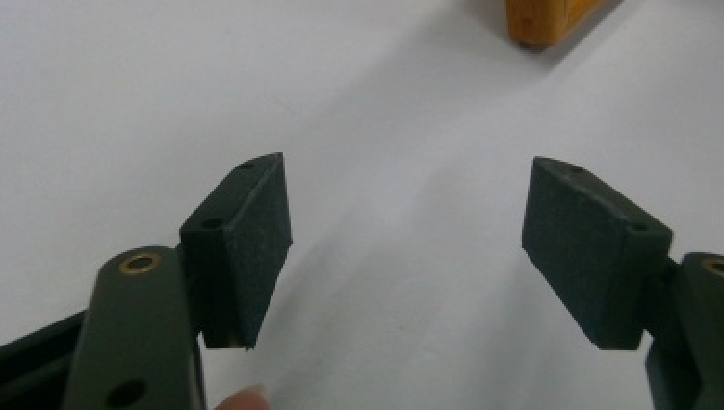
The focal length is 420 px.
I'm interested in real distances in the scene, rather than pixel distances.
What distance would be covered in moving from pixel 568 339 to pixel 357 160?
86 mm

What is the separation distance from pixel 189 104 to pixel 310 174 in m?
0.06

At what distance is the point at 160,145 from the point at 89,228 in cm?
3.5

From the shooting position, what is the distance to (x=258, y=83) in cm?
16.2

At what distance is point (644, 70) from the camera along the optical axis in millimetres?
170

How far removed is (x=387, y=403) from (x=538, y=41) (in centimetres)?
15.0

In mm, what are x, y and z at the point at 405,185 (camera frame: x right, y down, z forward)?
(15, -7, 141)

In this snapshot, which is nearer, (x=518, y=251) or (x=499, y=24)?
(x=518, y=251)

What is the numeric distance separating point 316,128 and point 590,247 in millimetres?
102

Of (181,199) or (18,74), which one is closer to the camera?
(181,199)

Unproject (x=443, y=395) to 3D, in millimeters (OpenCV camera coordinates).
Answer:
(22, 50, 110)

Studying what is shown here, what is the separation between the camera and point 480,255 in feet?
0.43

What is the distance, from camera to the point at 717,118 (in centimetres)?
15.9

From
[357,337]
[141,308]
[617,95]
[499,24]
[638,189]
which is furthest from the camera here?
[499,24]

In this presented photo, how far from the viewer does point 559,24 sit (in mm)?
161

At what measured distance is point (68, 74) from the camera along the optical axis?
0.529 feet

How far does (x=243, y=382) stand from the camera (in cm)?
11.1

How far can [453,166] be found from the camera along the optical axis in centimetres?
14.6

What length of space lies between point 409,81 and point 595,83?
0.256 feet

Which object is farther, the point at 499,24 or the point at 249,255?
the point at 499,24

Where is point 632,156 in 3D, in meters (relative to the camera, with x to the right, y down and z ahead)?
(0.101, -0.018, 0.150)

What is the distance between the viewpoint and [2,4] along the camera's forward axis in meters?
0.18

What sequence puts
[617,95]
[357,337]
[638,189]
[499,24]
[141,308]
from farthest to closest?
[499,24] > [617,95] > [638,189] > [357,337] > [141,308]
